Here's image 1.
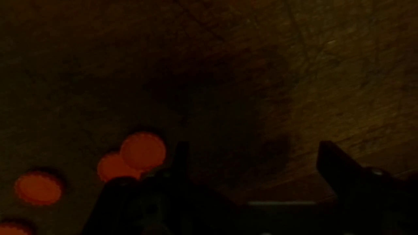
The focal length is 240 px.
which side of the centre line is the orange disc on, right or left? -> Left
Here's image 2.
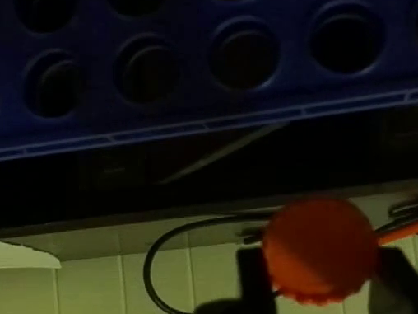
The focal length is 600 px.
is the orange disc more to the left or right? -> Right
